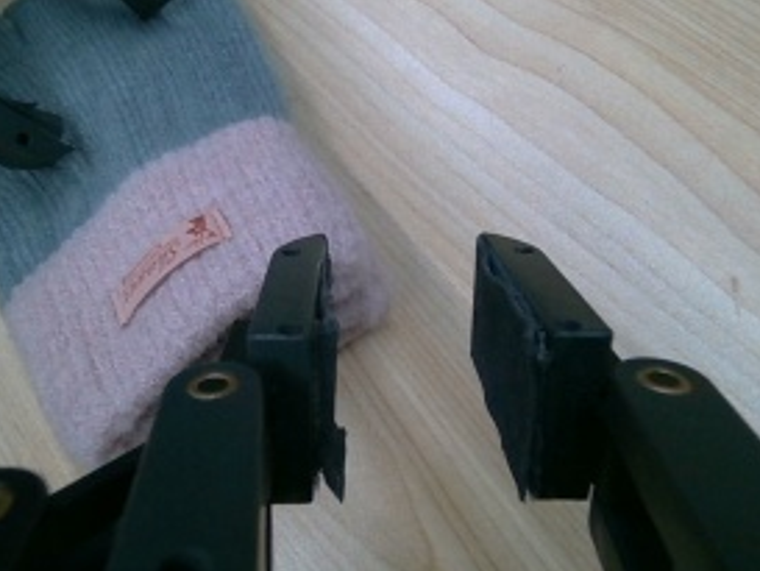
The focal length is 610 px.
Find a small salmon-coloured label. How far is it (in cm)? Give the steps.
Pixel: (204, 232)
Edges: (115, 304), (221, 218)
Size in pixels = sqrt((221 - 115)^2 + (304 - 218)^2) = 136 px
Physical size: about 3.1 cm
Distance from the camera = focal length * physical size / size in pixels = 610 * 3.1 / 136 = 13.9 cm
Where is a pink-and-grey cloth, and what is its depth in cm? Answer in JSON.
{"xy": [143, 229], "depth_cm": 14.6}
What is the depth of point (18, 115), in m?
0.17
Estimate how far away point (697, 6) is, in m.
0.18
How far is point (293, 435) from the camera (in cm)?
7.4
